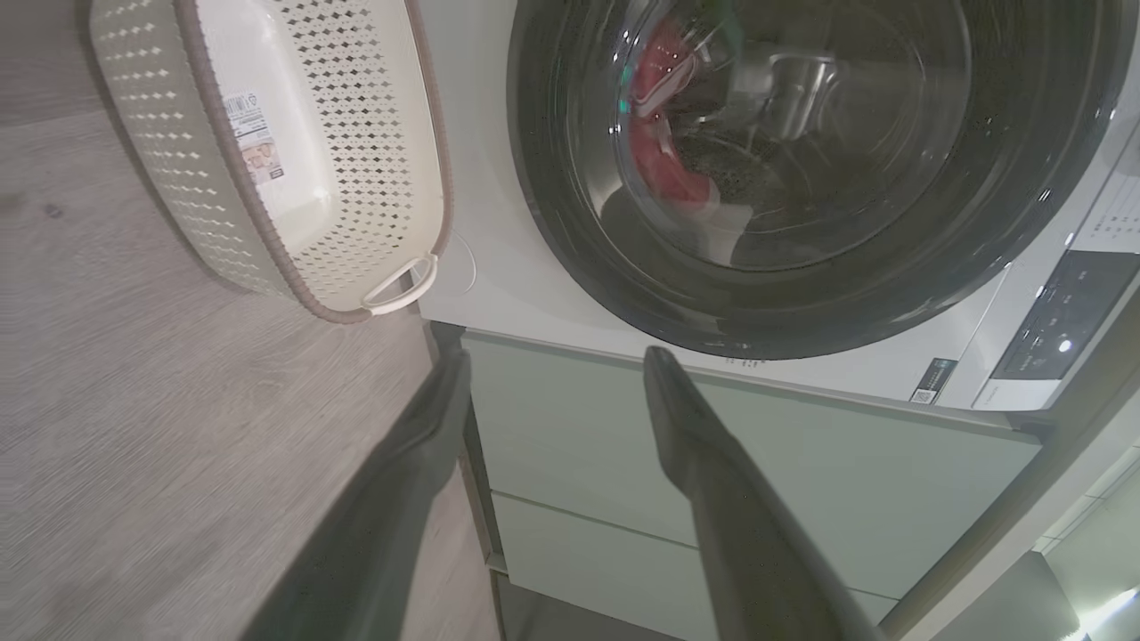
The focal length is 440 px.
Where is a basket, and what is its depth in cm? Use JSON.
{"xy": [274, 92], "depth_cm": 45.6}
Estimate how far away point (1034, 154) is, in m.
0.339
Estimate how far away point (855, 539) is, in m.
0.717
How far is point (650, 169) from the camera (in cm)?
54.1
